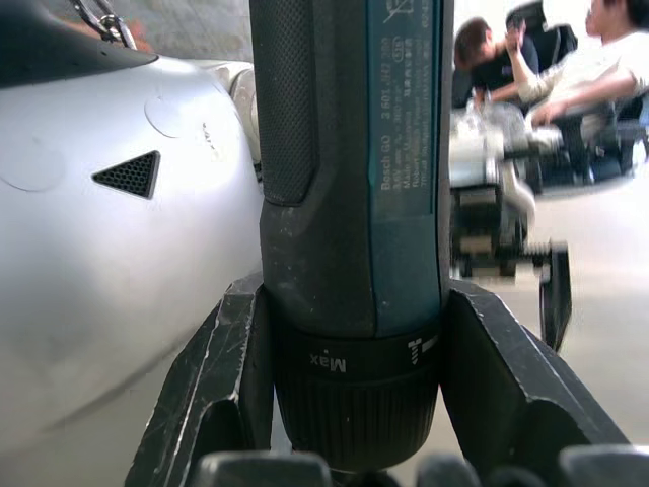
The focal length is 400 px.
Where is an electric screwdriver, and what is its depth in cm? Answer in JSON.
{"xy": [352, 73], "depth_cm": 6.0}
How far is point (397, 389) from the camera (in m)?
0.078
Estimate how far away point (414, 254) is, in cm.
7.0
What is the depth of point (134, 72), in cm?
17.1
